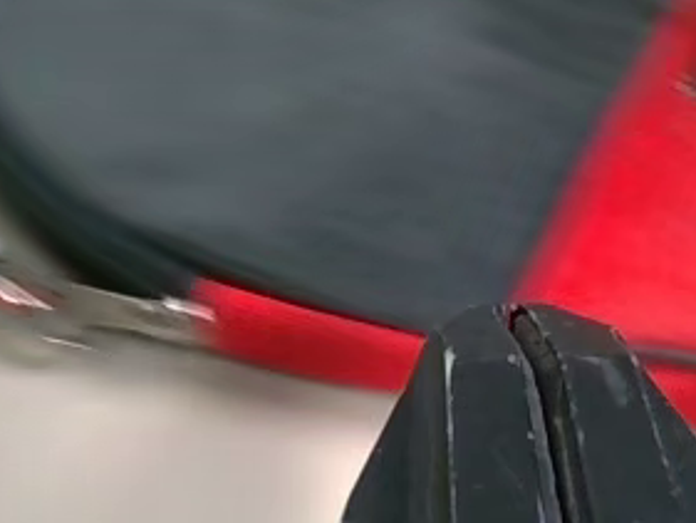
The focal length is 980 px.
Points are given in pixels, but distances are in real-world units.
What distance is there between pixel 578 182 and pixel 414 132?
35 mm

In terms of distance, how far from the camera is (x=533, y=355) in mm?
79

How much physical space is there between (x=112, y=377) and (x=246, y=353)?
23mm

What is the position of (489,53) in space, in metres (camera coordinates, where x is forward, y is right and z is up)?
(0.218, 0.032, 0.047)

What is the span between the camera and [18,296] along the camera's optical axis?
0.590ft

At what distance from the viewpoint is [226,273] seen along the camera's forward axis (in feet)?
0.55

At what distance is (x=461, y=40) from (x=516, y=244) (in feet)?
0.20

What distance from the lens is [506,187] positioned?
0.19 metres

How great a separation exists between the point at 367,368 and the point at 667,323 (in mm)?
54

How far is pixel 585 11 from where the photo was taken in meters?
0.23

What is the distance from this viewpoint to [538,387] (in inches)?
2.97

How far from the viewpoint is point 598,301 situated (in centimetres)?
17.4

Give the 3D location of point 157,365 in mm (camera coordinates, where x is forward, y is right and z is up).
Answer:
(177, -34, -18)

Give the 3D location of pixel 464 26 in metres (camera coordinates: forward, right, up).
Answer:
(0.223, 0.027, 0.054)

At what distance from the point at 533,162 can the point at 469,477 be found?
139 mm

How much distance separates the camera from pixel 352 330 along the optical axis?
6.55 inches

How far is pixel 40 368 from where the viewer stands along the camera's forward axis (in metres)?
0.17
